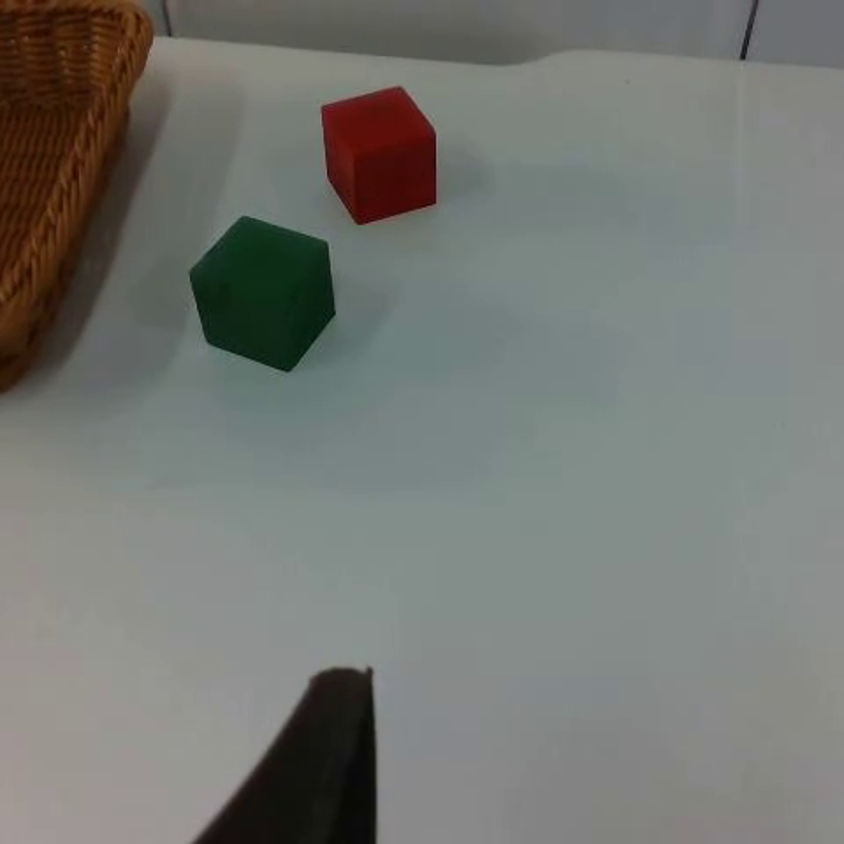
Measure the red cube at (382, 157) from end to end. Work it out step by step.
True size ≈ 6.6 cm
Opposite edges: (367, 96), (396, 213)
Size in pixels = √((396 − 367)² + (213 − 96)²) = 121 px
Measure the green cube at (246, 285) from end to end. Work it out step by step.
True size ≈ 7.6 cm
Opposite edges: (194, 267), (333, 316)
Size in pixels = √((333 − 194)² + (316 − 267)²) = 147 px
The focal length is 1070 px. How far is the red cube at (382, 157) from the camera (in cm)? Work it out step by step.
Depth = focal length × true size ÷ size in pixels = 1070 × 6.6 ÷ 121 = 58.4 cm
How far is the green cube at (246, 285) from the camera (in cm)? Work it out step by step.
Depth = focal length × true size ÷ size in pixels = 1070 × 7.6 ÷ 147 = 55.3 cm
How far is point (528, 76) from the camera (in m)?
0.703
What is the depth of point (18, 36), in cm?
65.1
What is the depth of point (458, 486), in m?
0.487
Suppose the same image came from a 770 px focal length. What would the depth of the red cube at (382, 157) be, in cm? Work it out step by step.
Depth = focal length × true size ÷ size in pixels = 770 × 6.6 ÷ 121 = 42.0 cm
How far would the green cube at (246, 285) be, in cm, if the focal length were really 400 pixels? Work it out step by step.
Depth = focal length × true size ÷ size in pixels = 400 × 7.6 ÷ 147 = 20.7 cm
